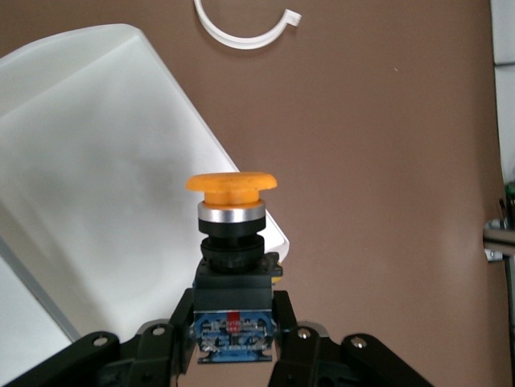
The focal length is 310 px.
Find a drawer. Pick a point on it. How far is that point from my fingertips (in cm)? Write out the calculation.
Where the fingertips would meet: pixel (238, 308), depth ≈ 16.4 cm
Drawer: pixel (96, 185), depth ≈ 29.1 cm
Ahead = object depth - fingertip depth = 29.1 - 16.4 = 12.7 cm
Right of the fingertips ≈ -14.2 cm
Down from the fingertips ≈ -6.9 cm
Distance = √(ahead² + right² + down²) = √(12.7² + (-14.2)² + (-6.9)²) = 20.3 cm
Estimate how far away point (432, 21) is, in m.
0.569
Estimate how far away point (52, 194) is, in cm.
28.5
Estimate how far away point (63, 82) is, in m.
0.286
